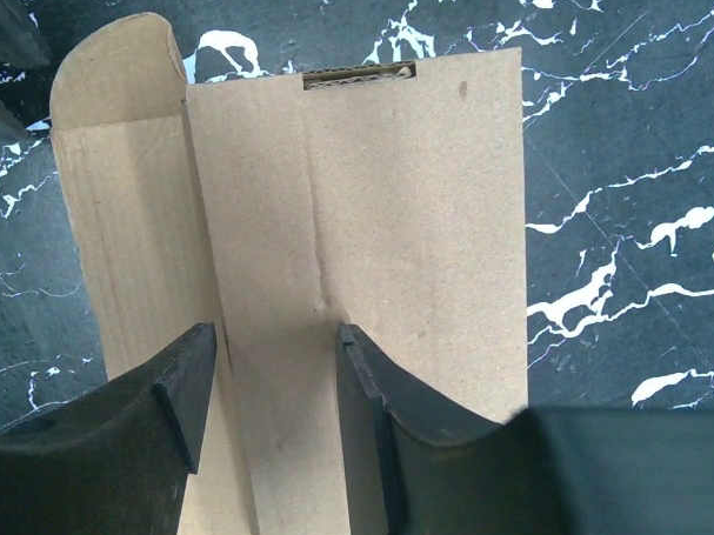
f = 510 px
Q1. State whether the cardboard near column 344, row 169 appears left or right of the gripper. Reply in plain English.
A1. Right, as far as I can tell.

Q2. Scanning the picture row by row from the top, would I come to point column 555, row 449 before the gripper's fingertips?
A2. No.

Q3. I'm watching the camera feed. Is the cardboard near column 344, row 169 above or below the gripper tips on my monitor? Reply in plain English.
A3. The cardboard near column 344, row 169 appears above the gripper tips in the photo.

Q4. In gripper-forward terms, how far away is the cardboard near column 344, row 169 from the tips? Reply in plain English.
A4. Something like 2.7 cm.

